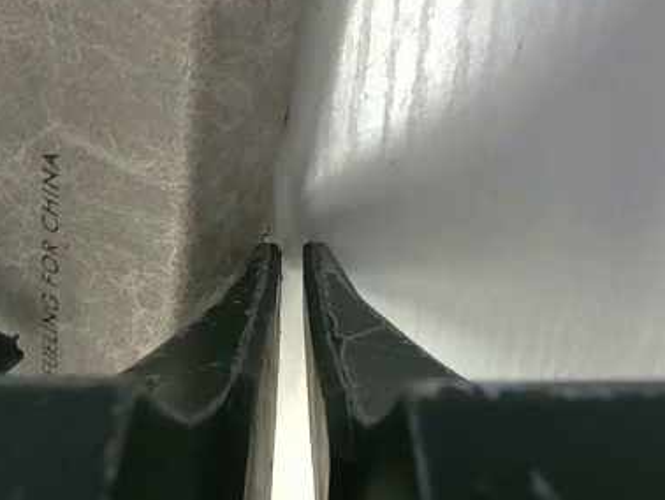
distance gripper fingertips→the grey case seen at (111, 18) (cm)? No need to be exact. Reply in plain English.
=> The straight-line distance between the gripper tips and the grey case seen at (111, 18) is 7 centimetres.
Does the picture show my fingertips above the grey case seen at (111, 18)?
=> No.
